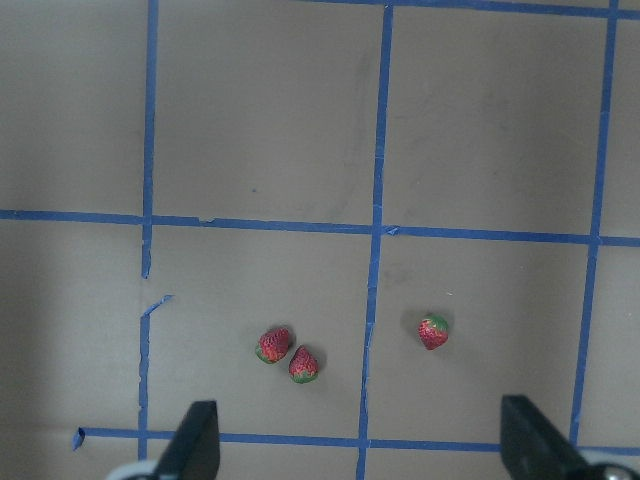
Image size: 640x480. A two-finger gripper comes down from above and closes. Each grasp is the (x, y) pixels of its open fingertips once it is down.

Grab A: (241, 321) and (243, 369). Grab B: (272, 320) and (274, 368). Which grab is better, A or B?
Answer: B

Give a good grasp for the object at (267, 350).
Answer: [[269, 320], [276, 368]]

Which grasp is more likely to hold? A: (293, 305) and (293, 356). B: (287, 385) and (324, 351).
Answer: B

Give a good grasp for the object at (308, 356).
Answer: [[296, 335], [311, 390]]

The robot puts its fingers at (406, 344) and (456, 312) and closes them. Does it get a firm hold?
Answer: Yes

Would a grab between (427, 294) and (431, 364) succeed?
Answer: Yes

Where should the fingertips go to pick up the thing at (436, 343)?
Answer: [[407, 328], [453, 331]]

